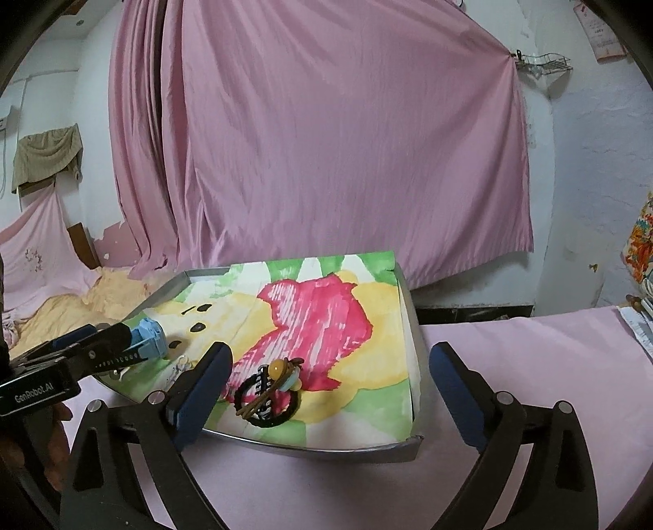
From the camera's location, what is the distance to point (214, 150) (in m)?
0.845

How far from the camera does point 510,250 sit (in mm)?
885

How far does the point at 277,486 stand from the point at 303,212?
0.893 metres

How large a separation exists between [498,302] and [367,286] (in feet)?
3.846

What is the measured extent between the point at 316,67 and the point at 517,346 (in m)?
1.038

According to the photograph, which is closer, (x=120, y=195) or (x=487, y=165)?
(x=487, y=165)

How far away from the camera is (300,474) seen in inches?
4.94

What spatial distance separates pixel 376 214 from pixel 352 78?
54.4 centimetres

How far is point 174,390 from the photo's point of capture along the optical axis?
6.9 centimetres

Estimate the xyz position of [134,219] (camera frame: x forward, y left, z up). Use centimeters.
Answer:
(132.0, 134.3, 38.7)

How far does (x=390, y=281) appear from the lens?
304 mm

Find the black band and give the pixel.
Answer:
(265, 401)

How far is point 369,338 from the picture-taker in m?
0.238

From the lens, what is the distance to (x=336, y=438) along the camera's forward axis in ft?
0.474

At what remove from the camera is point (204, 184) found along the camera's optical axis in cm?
87.7

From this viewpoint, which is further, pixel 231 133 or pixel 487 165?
pixel 231 133

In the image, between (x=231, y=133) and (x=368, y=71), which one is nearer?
(x=368, y=71)

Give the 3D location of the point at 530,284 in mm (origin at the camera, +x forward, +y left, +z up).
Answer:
(1015, -1075, -49)
